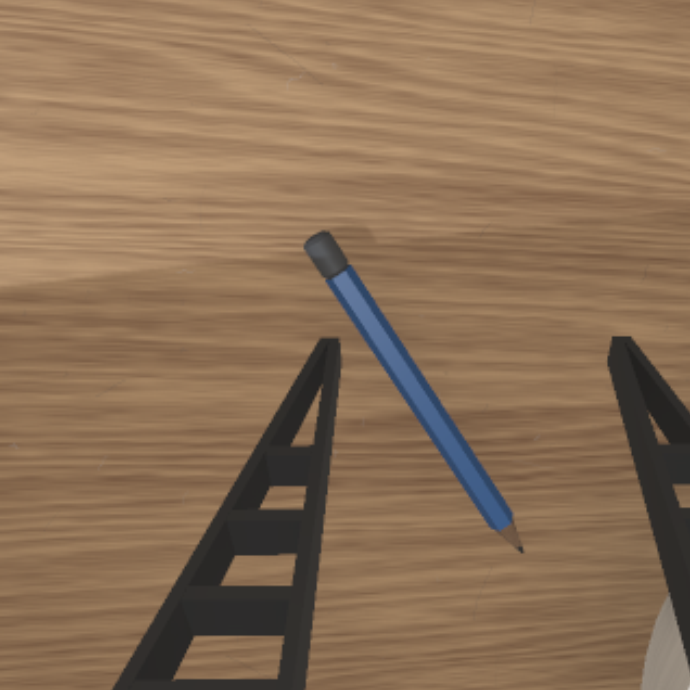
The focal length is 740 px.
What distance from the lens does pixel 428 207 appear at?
0.179 meters

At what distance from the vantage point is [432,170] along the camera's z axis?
176 millimetres

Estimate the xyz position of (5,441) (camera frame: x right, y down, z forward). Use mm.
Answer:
(-79, 22, 188)

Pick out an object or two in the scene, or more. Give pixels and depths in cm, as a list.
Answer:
- pencil (411, 382): 18.5 cm

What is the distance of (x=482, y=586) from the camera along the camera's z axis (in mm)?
212

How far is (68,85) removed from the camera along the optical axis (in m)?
0.165

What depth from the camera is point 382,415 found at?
19.4cm

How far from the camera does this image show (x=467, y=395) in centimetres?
19.5

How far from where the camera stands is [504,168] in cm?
17.8

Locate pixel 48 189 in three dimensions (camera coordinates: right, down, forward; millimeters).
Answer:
(-66, -35, 172)

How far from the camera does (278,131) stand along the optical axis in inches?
6.74
